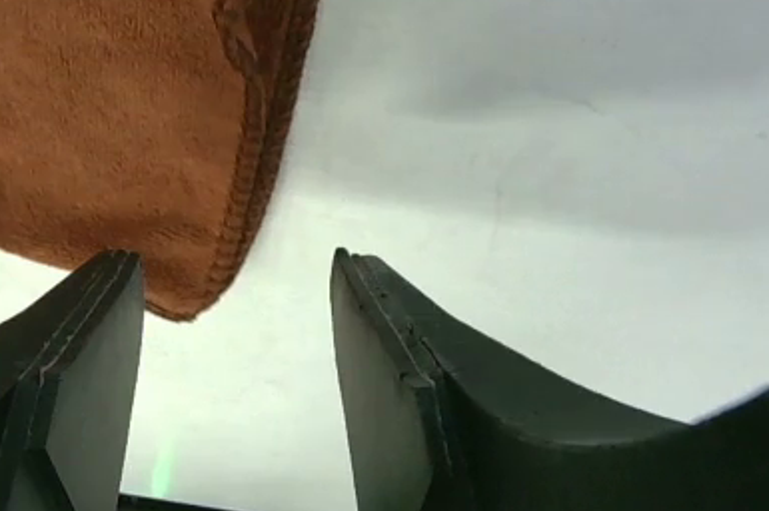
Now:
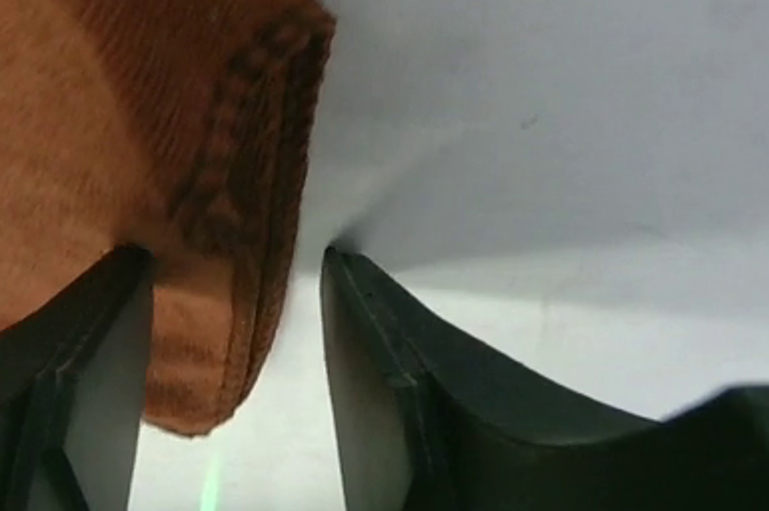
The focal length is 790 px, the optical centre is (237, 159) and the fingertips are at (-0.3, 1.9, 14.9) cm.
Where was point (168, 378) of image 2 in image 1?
[166, 254]
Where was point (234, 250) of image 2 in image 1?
[249, 77]
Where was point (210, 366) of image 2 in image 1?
[205, 243]
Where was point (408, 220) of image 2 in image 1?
[392, 82]
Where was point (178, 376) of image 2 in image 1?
[175, 252]
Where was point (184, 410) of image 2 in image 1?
[177, 286]
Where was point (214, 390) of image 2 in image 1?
[206, 268]
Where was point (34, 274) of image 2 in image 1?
[63, 134]
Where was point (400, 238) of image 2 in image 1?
[384, 102]
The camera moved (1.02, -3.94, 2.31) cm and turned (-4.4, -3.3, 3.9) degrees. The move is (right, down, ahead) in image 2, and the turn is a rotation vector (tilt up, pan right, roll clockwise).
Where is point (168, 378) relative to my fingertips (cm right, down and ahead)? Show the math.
In image 1: (166, 254)
Lens distortion: small
Corrected for the turn = (166, 254) rotated by (4.4, 3.3, -3.9) degrees = (216, 196)
Parallax in y = 196 − 378 = -182 px
Pixels from centre = 196 − 159 = 37 px
Depth = (focal length × move down − pixels from centre × move ahead) ÷ parallax = (790 × (-3.94) − 37 × 2.31) ÷ (-182) = (-3112.6 − 85.47) ÷ (-182) = -3198.07 ÷ (-182) = 17.6 cm
Right of the camera = (x − centre x) × depth ÷ focal length = (168 − 237) × 17.6 ÷ 790 = -1.5 cm
Down from the camera = (y − centre y) × depth ÷ focal length = (378 − 159) × 17.6 ÷ 790 = 4.9 cm
Offset = (right, down, depth) − fingertips = (-1.5, 4.9, 17.6) − (-0.3, 1.9, 14.9) = (-1.2, 3.0, 2.7) cm
Between the fingers? no
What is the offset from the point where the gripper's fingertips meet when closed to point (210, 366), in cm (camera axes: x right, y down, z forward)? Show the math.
In image 1: (205, 243)
Lens distortion: small
Corrected for the turn = (205, 243) rotated by (4.4, 3.3, -3.9) degrees = (254, 182)
Parallax in y = 182 − 366 = -184 px
Pixels from centre = 182 − 159 = 23 px
Depth = (focal length × move down − pixels from centre × move ahead) ÷ parallax = (790 × (-3.94) − 23 × 2.31) ÷ (-184) = (-3112.6 − 53.13) ÷ (-184) = -3165.73 ÷ (-184) = 17.2 cm
Right of the camera = (x − centre x) × depth ÷ focal length = (210 − 237) × 17.2 ÷ 790 = -0.6 cm
Down from the camera = (y − centre y) × depth ÷ focal length = (366 − 159) × 17.2 ÷ 790 = 4.5 cm
Offset = (right, down, depth) − fingertips = (-0.6, 4.5, 17.2) − (-0.3, 1.9, 14.9) = (-0.3, 2.6, 2.3) cm
Between the fingers? no
